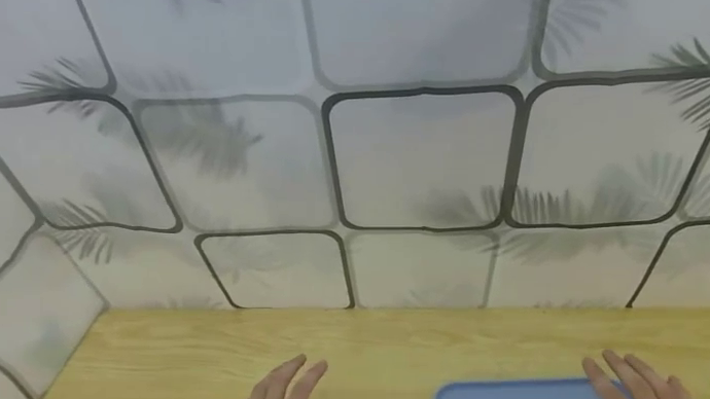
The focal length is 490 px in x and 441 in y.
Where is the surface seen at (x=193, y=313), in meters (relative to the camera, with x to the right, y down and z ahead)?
(-0.247, 0.193, 0.743)

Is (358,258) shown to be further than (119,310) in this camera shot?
No

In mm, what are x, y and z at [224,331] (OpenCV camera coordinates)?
(-192, 216, 713)

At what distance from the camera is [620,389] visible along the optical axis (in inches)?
16.37

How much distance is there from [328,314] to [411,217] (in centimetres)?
23.9

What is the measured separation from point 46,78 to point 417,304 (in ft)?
1.72

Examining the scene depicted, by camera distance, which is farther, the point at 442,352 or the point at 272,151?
the point at 442,352

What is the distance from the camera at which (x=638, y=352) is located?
610 mm

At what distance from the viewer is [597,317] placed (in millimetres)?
673

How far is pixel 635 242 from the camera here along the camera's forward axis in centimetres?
59.2

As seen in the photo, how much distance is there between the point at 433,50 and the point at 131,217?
1.388ft

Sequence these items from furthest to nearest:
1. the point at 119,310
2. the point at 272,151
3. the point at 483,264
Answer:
1. the point at 119,310
2. the point at 483,264
3. the point at 272,151

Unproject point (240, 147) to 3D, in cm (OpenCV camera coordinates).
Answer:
(-12.0, -5.9, 53.6)

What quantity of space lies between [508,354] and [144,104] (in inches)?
20.93

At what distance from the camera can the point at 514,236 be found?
0.59m

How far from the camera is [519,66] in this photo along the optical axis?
45.7cm

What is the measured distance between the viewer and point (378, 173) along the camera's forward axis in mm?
540

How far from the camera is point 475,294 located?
673 millimetres

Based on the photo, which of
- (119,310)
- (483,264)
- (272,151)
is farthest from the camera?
(119,310)

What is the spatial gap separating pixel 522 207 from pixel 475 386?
25.0 centimetres

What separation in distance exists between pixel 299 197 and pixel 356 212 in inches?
2.70

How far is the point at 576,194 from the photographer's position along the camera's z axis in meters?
0.55

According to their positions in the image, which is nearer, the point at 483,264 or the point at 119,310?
the point at 483,264
